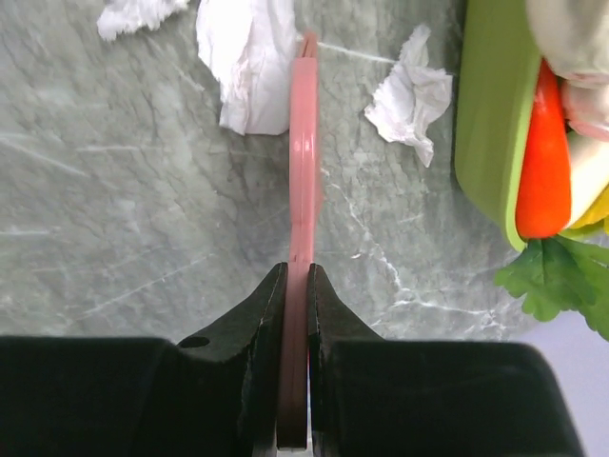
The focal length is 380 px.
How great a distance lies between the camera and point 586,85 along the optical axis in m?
0.186

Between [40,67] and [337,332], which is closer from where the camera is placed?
[337,332]

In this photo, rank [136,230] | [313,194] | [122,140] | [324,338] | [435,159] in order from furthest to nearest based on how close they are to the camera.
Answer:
[435,159] > [136,230] > [122,140] > [313,194] > [324,338]

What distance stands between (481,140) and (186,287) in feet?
0.779

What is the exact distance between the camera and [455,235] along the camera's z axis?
374mm

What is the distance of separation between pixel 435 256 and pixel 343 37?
22.6 cm

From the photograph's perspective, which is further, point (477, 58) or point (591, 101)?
point (477, 58)

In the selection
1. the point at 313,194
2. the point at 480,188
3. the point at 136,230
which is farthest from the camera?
the point at 480,188

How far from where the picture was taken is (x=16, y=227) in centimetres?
20.3

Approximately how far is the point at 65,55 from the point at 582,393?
0.647 meters

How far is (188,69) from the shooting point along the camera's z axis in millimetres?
208

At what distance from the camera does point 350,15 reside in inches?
9.27

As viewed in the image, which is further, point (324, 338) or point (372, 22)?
point (372, 22)

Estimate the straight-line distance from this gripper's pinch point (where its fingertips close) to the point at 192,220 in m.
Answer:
0.123

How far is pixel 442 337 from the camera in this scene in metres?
0.445

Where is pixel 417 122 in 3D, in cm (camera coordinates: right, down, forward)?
(7.8, -7.6, 27.4)

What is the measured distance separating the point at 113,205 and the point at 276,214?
105 mm

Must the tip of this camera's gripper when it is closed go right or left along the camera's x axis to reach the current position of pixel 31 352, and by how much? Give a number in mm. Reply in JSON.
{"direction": "left", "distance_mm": 20}

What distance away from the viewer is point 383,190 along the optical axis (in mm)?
307

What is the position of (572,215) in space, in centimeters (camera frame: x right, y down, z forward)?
(20.4, -0.8, 28.9)

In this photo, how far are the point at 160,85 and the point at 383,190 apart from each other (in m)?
0.183

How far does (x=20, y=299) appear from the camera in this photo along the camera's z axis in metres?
0.219

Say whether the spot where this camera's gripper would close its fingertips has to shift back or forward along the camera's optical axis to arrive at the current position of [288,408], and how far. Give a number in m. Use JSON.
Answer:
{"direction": "back", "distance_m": 0.048}

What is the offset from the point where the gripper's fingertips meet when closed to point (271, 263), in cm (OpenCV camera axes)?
(-2.5, 1.0, 13.9)

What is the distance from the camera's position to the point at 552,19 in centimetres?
16.7

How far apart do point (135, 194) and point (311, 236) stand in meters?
0.134

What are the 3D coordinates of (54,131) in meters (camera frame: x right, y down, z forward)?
(-0.134, -0.049, 0.192)
